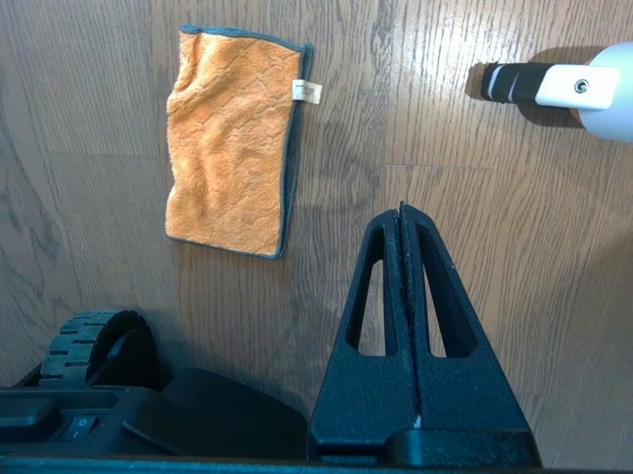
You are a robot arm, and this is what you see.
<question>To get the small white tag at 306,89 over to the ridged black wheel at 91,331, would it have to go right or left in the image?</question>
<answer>left</answer>
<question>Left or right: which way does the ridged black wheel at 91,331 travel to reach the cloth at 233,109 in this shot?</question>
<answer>right</answer>
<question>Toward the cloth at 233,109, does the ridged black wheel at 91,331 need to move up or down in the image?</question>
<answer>up</answer>
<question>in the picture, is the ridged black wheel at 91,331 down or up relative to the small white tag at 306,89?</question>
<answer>down</answer>
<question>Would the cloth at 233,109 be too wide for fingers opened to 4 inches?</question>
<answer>yes</answer>
